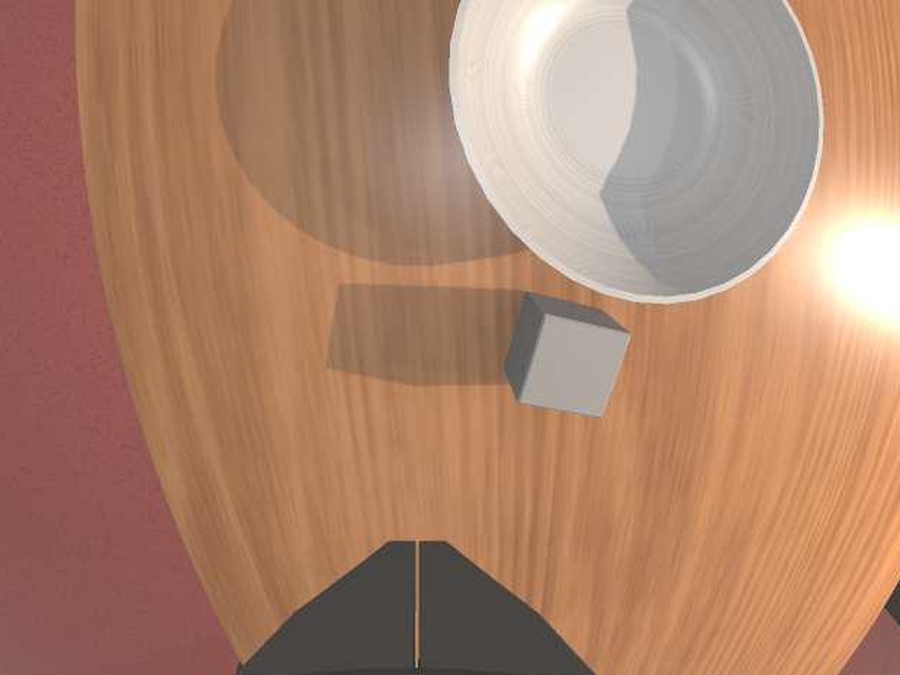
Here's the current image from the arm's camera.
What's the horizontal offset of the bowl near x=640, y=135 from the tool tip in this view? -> 0.100 meters right.
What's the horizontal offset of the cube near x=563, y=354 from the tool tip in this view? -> 0.058 meters right.
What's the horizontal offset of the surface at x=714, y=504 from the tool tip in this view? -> 0.190 meters right.
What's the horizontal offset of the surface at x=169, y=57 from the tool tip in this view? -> 0.117 meters left.
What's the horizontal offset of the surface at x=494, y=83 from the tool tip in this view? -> 0.030 meters right.
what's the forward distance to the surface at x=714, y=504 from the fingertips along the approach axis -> ~0.146 meters.
